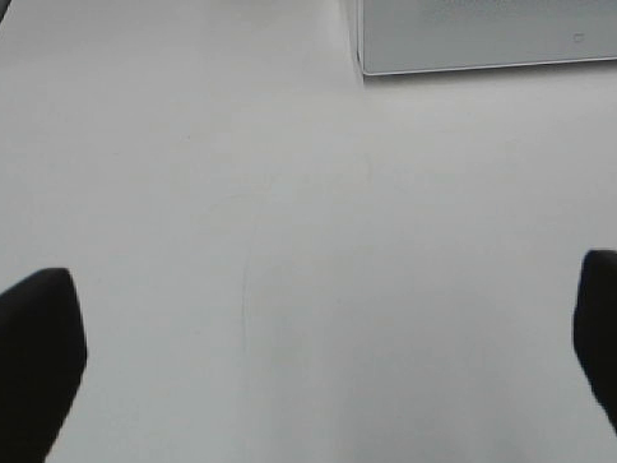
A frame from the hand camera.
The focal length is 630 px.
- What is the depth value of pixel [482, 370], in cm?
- Estimated at 37.2 centimeters.
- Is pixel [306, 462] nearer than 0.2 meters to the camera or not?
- no
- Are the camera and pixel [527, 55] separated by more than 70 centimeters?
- no
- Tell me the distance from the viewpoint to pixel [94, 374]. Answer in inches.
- 15.5 inches, roughly.
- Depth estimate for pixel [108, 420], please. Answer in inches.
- Maybe 14.8 inches.
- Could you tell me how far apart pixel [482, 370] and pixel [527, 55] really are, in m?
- It comes to 0.271 meters.
